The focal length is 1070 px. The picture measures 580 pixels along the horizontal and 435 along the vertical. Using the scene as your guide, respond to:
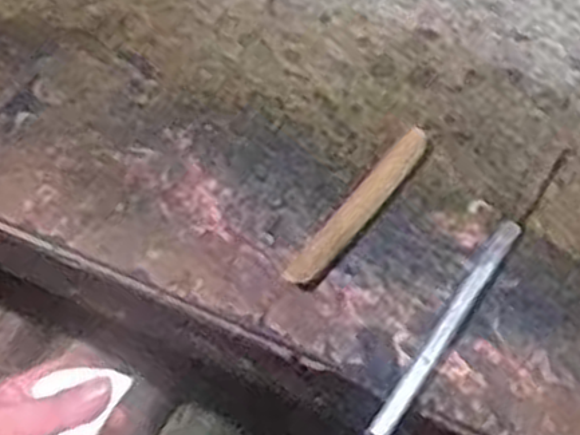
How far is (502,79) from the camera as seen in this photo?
757 millimetres

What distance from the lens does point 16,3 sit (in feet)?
2.649

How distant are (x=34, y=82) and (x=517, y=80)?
341 mm

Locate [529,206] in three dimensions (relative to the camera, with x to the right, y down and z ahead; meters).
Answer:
(0.156, -0.007, 0.698)

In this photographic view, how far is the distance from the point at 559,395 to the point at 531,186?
0.484 ft

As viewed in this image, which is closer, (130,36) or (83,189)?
(83,189)

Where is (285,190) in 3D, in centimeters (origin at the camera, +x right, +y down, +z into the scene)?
(-0.3, -1.7, 70.7)

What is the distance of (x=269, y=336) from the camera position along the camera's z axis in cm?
66.6

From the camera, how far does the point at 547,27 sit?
78.1 centimetres

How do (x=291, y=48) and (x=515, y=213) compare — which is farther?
(x=291, y=48)

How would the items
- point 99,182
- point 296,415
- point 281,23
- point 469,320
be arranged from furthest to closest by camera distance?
1. point 296,415
2. point 281,23
3. point 99,182
4. point 469,320

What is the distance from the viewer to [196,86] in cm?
76.0

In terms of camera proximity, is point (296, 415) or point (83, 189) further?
point (296, 415)

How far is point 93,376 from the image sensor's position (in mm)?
591

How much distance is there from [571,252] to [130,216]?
0.286 meters

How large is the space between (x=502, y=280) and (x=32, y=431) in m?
0.297

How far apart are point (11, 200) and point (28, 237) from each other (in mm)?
29

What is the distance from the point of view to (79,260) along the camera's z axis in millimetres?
694

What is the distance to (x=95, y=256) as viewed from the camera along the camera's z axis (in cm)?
69.0

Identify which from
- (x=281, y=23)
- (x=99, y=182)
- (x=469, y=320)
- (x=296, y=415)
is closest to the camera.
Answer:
(x=469, y=320)

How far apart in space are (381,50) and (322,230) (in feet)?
0.531

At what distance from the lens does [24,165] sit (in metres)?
0.728

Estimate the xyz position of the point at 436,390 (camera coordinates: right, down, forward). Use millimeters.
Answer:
(87, 103, 631)
